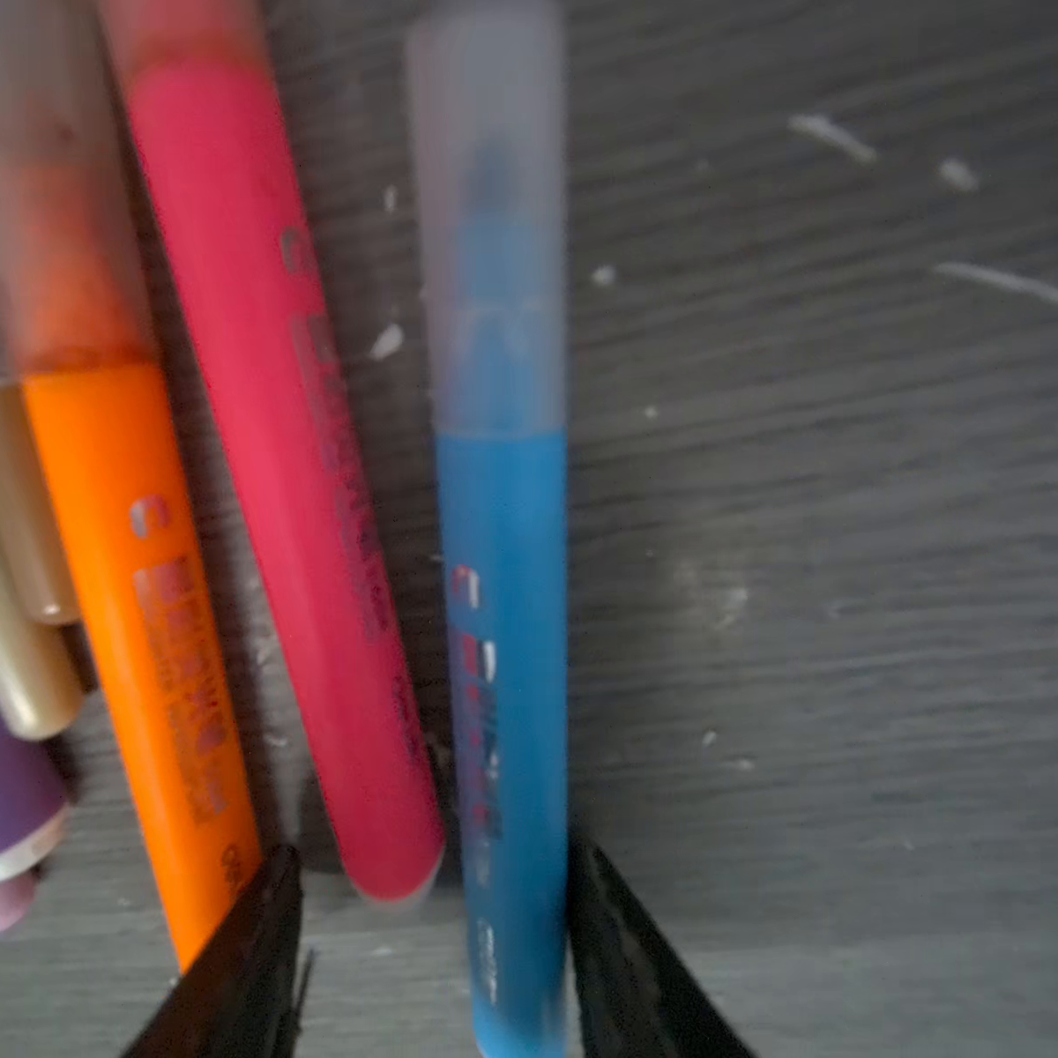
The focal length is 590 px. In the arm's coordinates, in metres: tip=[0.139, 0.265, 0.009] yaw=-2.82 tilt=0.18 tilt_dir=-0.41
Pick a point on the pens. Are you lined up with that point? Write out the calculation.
Pens: at (271, 458)
Where the gripper would land: (453, 870)
Offset right in the picture ≈ -0.018 m
Offset up in the picture ≈ 0.065 m
Picture right, in the arm's axes = (cos(yaw), sin(yaw)) = (cos(-2.82), sin(-2.82)) = (-0.949, -0.316)
Picture up, in the arm's axes = (-sin(yaw), cos(yaw)) = (0.316, -0.949)
Move = offset right × picture right + offset up × picture up = -0.018 × (-0.949, -0.316) + 0.065 × (0.316, -0.949) = (0.038, -0.056) m
Target = tip + move = (0.139, 0.265) + (0.038, -0.056) = (0.177, 0.209) m
Length of the move = √(0.038² + (-0.056)²) = 0.068 m
Lined up (within 0.02 m)? 0.068 ≥ 0.02, so no
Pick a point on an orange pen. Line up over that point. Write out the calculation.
Orange pen: at (143, 596)
Where the gripper would land: (453, 870)
Offset right in the picture ≈ -0.037 m
Offset up in the picture ≈ 0.048 m
Picture right, in the arm's axes = (cos(yaw), sin(yaw)) = (cos(-2.82), sin(-2.82)) = (-0.949, -0.316)
Picture up, in the arm's axes = (-sin(yaw), cos(yaw)) = (0.316, -0.949)
Move = offset right × picture right + offset up × picture up = -0.037 × (-0.949, -0.316) + 0.048 × (0.316, -0.949) = (0.050, -0.034) m
Target = tip + move = (0.139, 0.265) + (0.050, -0.034) = (0.189, 0.231) m
Length of the move = √(0.050² + (-0.034)²) = 0.060 m
Lined up to begin with (within 0.02 m)? 0.060 ≥ 0.02, so no
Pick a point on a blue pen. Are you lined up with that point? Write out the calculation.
Blue pen: at (504, 640)
Where the gripper would land: (453, 870)
Offset right in the picture ≈ 0.007 m
Offset up in the picture ≈ 0.046 m
Picture right, in the arm's axes = (cos(yaw), sin(yaw)) = (cos(-2.82), sin(-2.82)) = (-0.949, -0.316)
Picture up, in the arm's axes = (-sin(yaw), cos(yaw)) = (0.316, -0.949)
Move = offset right × picture right + offset up × picture up = 0.007 × (-0.949, -0.316) + 0.046 × (0.316, -0.949) = (0.008, -0.046) m
Target = tip + move = (0.139, 0.265) + (0.008, -0.046) = (0.147, 0.219) m
Length of the move = √(0.008² + (-0.046)²) = 0.047 m
Lined up (within 0.02 m)? 0.047 ≥ 0.02, so no
